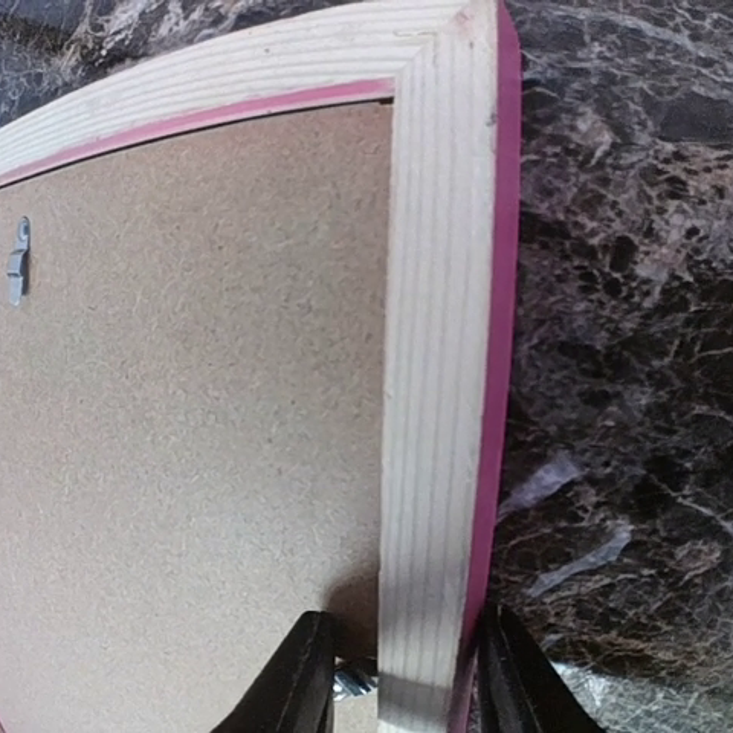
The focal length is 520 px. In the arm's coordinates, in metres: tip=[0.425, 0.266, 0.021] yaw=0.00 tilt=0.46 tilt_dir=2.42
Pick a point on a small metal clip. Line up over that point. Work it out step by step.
Small metal clip: pixel (17, 271)
Spot straight below the gripper: (408, 633)
Gap right in the picture ≈ -0.112 m
Gap up in the picture ≈ 0.074 m
Picture right, in the arm's axes = (cos(yaw), sin(yaw)) = (cos(0.00), sin(0.00)) = (1.000, 0.000)
Picture up, in the arm's axes = (-sin(yaw), cos(yaw)) = (0.000, 1.000)
Move = gap right · picture right + gap up · picture up = -0.112 · (1.000, 0.000) + 0.074 · (0.000, 1.000) = (-0.112, 0.074) m
New position = tip + move = (0.425, 0.266) + (-0.112, 0.074) = (0.313, 0.340) m
Length of the move = √((-0.112)² + 0.074²) = 0.134 m
Already lined up (within 0.02 m)? 0.134 ≥ 0.02, so no
